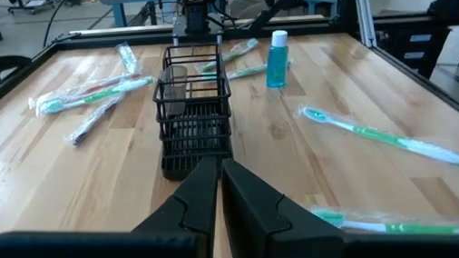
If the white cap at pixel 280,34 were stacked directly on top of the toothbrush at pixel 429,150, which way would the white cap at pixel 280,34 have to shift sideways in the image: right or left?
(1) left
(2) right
2
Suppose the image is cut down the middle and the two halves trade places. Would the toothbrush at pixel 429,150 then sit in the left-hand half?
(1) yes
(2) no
1
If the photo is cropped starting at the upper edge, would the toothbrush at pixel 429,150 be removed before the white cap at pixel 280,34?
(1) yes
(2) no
2
